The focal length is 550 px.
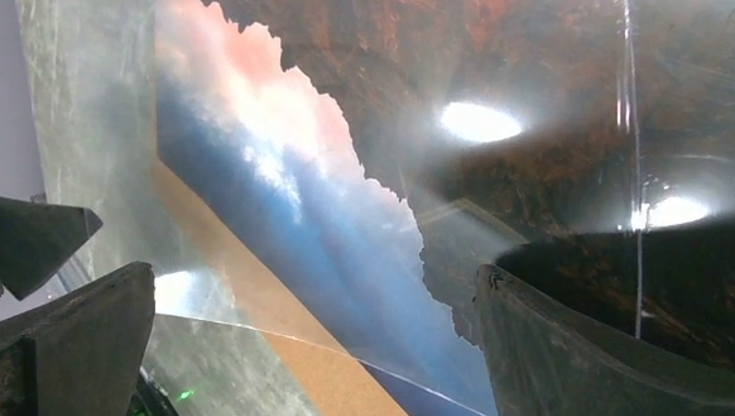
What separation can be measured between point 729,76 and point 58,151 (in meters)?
0.501

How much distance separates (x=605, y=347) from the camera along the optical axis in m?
0.090

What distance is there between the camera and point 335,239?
0.653 feet

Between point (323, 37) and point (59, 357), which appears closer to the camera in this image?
point (59, 357)

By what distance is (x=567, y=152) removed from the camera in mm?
126

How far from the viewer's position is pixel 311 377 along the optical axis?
24.2 cm

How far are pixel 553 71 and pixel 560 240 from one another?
0.130ft

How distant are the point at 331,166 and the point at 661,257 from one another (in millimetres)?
105

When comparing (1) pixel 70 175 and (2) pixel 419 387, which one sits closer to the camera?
(2) pixel 419 387

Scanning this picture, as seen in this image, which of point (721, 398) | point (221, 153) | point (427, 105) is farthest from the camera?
point (221, 153)

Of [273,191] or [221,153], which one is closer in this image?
[273,191]

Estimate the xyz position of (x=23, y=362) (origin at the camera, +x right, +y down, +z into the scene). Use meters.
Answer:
(-0.055, 0.024, 0.083)

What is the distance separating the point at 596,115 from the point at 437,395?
0.347ft

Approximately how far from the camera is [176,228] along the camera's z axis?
311 millimetres

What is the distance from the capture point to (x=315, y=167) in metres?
0.195

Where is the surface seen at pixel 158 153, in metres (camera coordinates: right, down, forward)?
(-0.117, -0.030, 0.298)

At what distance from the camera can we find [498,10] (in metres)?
0.128

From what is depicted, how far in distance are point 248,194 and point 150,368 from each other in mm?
276

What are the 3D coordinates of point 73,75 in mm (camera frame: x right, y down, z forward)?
(-210, -95, 377)

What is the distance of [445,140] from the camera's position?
15.0 cm

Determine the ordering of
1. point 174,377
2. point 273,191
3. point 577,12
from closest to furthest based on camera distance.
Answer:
point 577,12
point 273,191
point 174,377

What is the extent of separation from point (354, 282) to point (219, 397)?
0.636ft

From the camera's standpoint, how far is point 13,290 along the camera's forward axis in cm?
30.1
